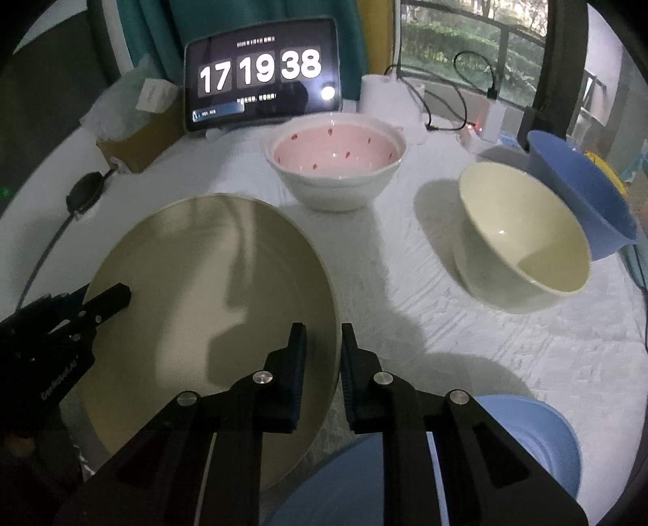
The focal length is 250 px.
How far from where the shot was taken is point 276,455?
0.091 m

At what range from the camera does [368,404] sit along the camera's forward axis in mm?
68

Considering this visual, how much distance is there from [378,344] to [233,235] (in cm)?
12.0

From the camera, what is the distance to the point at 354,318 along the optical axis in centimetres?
15.9

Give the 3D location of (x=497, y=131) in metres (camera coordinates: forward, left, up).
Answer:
(0.234, -0.235, 0.176)

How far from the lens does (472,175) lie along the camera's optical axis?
0.146 metres

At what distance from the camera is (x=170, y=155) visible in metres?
0.314

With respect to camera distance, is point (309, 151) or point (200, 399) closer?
point (200, 399)

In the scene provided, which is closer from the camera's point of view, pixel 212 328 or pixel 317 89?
pixel 212 328

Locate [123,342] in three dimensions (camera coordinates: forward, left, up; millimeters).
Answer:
(131, 142, -57)

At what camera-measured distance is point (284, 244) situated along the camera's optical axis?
0.147 meters

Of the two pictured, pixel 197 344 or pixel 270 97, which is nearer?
pixel 197 344

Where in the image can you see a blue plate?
(527, 441)

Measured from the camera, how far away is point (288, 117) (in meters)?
0.313

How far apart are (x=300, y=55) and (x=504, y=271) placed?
36.9 cm

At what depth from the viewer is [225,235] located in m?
0.164

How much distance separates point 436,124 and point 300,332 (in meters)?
0.371

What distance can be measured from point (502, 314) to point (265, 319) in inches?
6.64
